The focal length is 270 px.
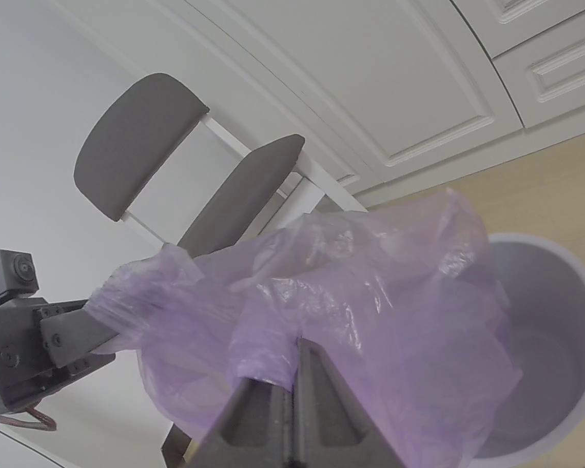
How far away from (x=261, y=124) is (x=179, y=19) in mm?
371

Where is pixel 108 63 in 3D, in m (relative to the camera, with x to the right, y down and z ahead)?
(-0.746, -0.666, 0.794)

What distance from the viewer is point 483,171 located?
57.5 cm

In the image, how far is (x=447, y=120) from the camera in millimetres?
505

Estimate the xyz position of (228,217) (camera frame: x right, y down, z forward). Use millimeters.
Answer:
(-86, -21, 351)

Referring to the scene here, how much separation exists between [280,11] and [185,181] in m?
0.719

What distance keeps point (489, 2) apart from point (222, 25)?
55.3 centimetres

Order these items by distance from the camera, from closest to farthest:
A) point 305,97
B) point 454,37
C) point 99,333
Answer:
point 99,333 < point 454,37 < point 305,97

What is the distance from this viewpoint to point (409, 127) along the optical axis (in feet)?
1.845

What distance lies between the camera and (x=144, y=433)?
754 mm

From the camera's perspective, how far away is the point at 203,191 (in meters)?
1.017

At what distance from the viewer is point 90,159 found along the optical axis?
0.552m

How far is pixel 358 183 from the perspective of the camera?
800mm

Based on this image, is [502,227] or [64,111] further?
[64,111]

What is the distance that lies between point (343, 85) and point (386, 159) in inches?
9.30

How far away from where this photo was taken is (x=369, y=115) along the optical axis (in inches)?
22.85

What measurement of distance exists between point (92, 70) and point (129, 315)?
1163 mm

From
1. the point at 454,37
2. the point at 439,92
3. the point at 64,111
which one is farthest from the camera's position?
the point at 64,111

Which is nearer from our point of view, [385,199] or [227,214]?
[227,214]

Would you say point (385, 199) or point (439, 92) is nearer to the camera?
point (439, 92)

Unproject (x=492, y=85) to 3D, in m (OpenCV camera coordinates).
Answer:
(0.394, -0.278, 0.393)

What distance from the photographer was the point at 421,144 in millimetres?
593

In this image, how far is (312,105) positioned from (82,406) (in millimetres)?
1168
